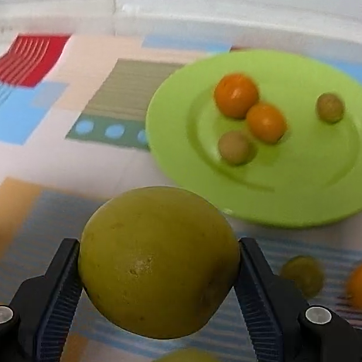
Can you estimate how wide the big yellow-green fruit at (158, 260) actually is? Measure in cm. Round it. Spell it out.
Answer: five centimetres
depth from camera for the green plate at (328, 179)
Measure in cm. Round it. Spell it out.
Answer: twenty-five centimetres
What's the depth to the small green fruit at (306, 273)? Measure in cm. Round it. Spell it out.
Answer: nineteen centimetres
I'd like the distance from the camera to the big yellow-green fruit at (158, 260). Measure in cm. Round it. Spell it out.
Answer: nine centimetres
